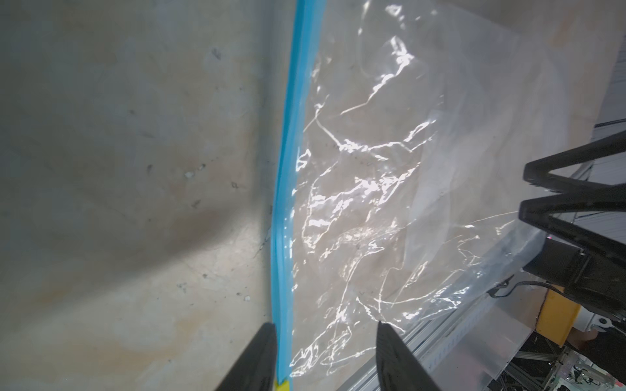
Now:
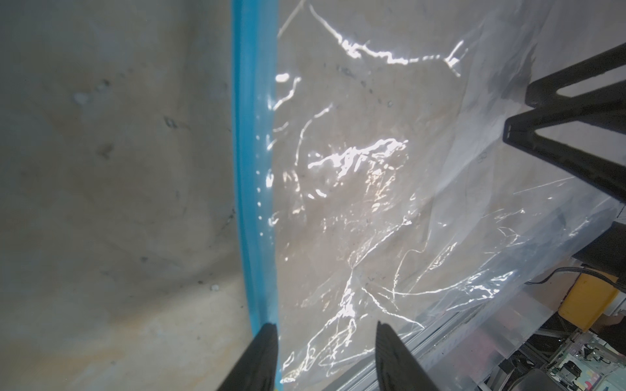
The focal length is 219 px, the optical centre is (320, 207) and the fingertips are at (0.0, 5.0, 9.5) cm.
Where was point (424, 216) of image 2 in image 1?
[400, 241]
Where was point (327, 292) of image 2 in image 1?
[328, 301]
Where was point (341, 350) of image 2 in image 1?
[338, 352]
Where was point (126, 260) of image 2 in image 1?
[193, 276]
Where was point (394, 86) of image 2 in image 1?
[371, 154]
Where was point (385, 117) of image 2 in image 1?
[366, 172]
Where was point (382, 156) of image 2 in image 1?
[365, 197]
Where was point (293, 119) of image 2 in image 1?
[309, 178]
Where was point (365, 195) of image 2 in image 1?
[354, 225]
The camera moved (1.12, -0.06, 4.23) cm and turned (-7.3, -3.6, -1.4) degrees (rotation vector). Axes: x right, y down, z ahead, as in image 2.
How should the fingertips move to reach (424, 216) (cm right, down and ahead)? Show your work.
In image 1: (400, 241)
Lens distortion: small, but non-square pixels can throw off triangulation
Depth by eye ≈ 15.2 cm
Right of the camera = (x - centre x) * depth / focal length = (424 - 320) * 15.2 / 219 = 7.2 cm
Down from the camera = (y - centre y) * depth / focal length = (216 - 207) * 15.2 / 219 = 0.6 cm
Offset = (right, down, depth) - fingertips = (7.2, 0.6, 15.2) - (0.0, 5.0, 9.5) = (7.2, -4.4, 5.7) cm
Between the fingers? no
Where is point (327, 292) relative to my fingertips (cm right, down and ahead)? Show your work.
In image 1: (328, 301)
Lens distortion: small, but non-square pixels can throw off triangulation
Depth by eye ≈ 13.9 cm
Right of the camera ≈ 0.4 cm
Down from the camera ≈ 5.0 cm
Offset = (right, down, depth) - fingertips = (0.4, 5.0, 13.9) - (0.0, 5.0, 9.5) = (0.4, 0.0, 4.4) cm
Between the fingers? no
